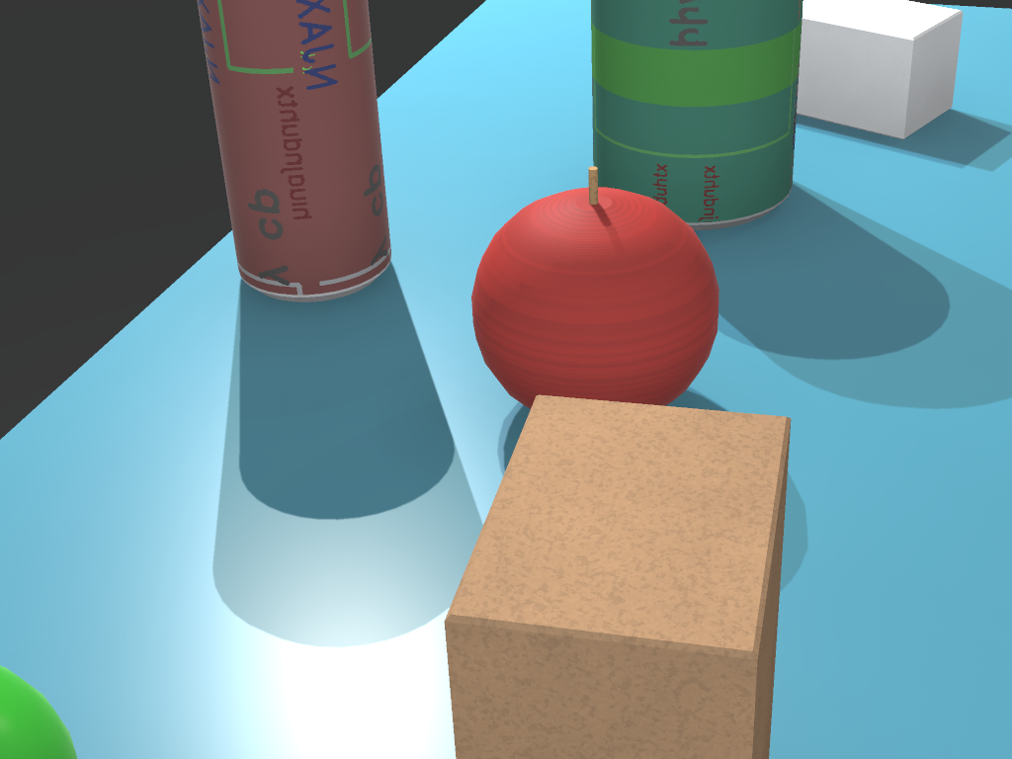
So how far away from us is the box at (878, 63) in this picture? 59.3 cm
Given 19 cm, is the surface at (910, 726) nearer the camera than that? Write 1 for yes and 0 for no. 0
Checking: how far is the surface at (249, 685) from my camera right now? 34.8 cm
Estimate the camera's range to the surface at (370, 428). 43.8 cm
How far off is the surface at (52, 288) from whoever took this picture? 200.5 cm
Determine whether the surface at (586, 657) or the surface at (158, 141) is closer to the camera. the surface at (586, 657)
